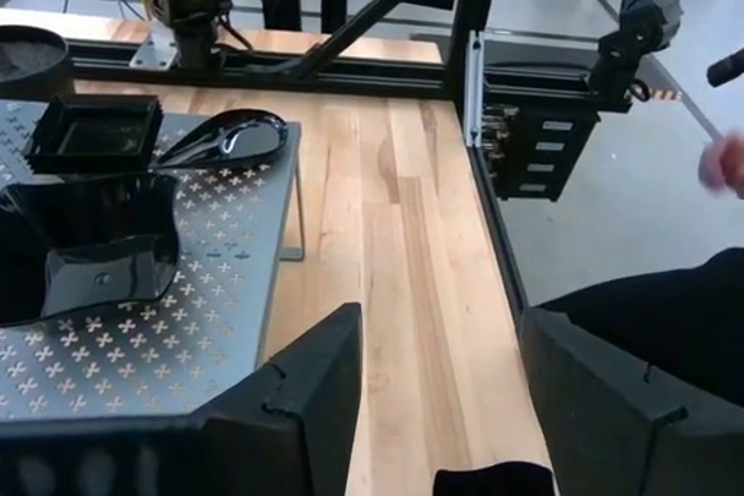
Nudging the wavy-edged glossy black dish located at column 75, row 240 so it sits further from the image's vertical centre line means moving it which way, right or left? -> left
To keep the wavy-edged glossy black dish located at column 75, row 240 in the shot while discarding one half, right or left, which half goes? -> right
Relative to the dark glossy square mini plate located at column 94, row 136, is steering to the right a move toward or away from it? -> away from
